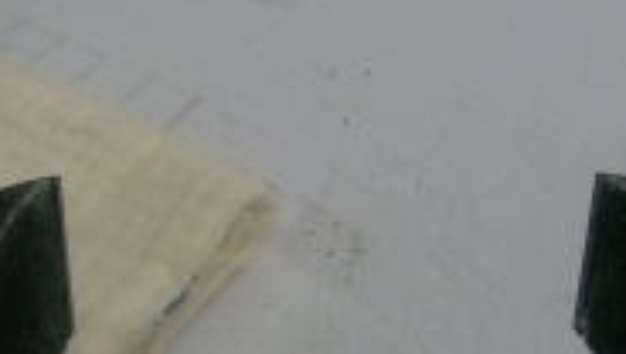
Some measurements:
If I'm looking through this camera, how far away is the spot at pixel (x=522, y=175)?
It's roughly 23.5 cm from the lens.
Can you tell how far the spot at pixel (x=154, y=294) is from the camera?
16.4 cm from the camera.
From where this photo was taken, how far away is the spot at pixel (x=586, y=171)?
Around 24.0 cm.
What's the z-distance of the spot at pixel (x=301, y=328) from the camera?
Looks like 18.4 cm.
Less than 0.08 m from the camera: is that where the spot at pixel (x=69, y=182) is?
No
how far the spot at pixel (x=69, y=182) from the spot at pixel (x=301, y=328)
Estimated: 7.0 cm.
